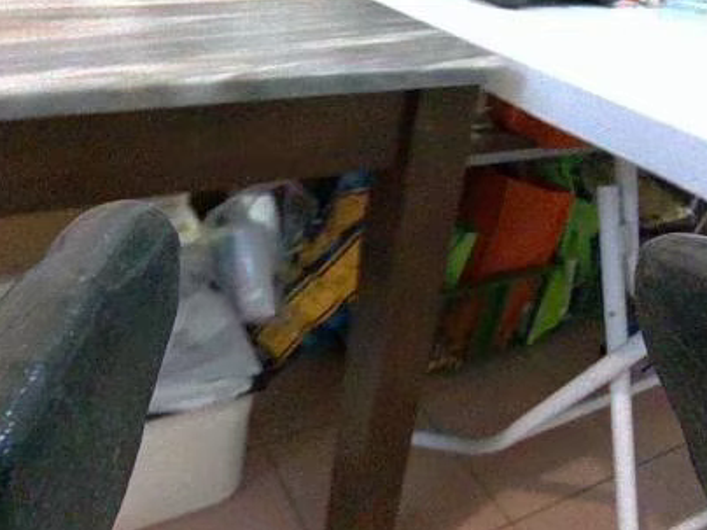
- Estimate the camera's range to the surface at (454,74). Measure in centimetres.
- 53.6cm
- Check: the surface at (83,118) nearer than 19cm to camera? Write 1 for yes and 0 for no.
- 0
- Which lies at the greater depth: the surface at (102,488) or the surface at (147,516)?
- the surface at (147,516)
